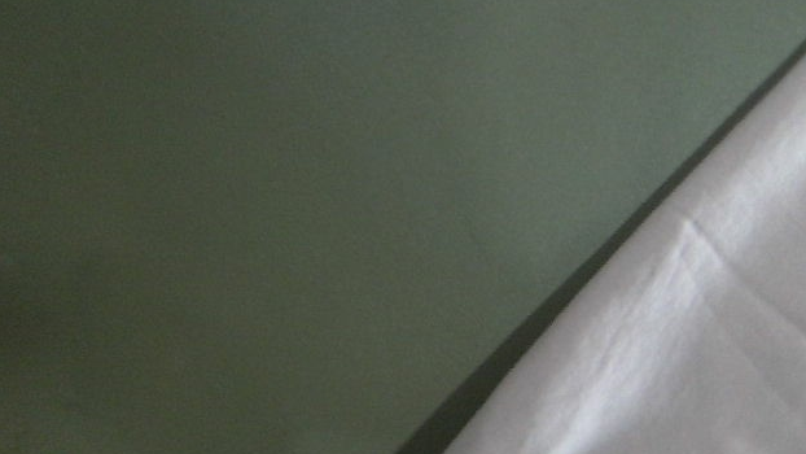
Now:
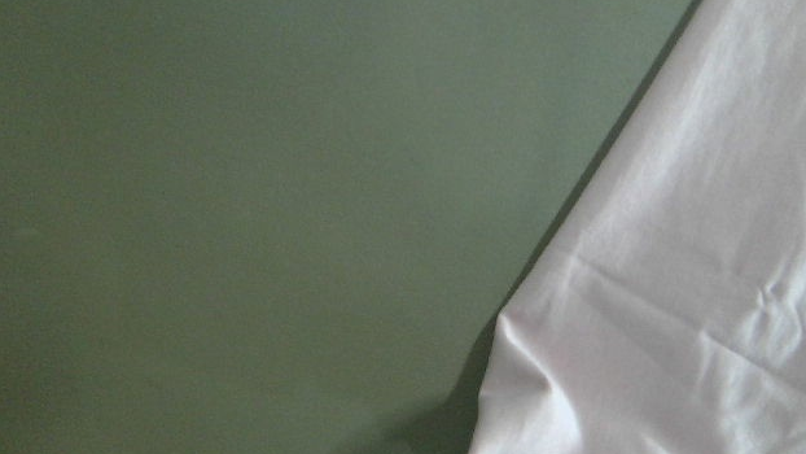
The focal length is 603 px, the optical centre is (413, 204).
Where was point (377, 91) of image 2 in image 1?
[442, 145]
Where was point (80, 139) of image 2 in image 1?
[83, 155]
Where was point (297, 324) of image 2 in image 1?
[308, 415]
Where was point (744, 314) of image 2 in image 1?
out of view
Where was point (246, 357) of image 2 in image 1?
[242, 446]
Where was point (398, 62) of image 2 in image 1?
[471, 115]
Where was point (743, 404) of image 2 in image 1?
out of view
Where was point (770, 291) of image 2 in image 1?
out of view
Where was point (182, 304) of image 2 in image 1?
[173, 370]
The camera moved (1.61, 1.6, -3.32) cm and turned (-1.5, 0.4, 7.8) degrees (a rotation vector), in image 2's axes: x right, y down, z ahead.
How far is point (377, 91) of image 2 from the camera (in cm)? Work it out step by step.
Match in image 1: (442, 145)
Lens distortion: small
With the camera's turn undone = (442, 145) rotated by (1.5, -0.4, -7.8) degrees = (429, 126)
Disparity in x = 429 - 377 = 52 px
Pixels from centre = 429 - 413 = 16 px
Depth = (focal length * move right - pixels from centre * move ahead) / disparity = (603 * 1.61 - 16 * (-3.32)) / 52 = (970.83 - (-53.12)) / 52 = 1023.95 / 52 = 19.7 cm
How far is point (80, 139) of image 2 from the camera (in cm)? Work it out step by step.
Match in image 1: (83, 155)
Lens distortion: small
With the camera's turn undone = (83, 155) rotated by (1.5, -0.4, -7.8) degrees = (72, 185)
Disparity in y = 185 - 139 = 46 px
Pixels from centre = 185 - 204 = -19 px
Depth = (focal length * move down - pixels from centre * move ahead) / disparity = (603 * 1.6 - (-19) * (-3.32)) / 46 = (964.8 - 63.08) / 46 = 901.72 / 46 = 19.6 cm
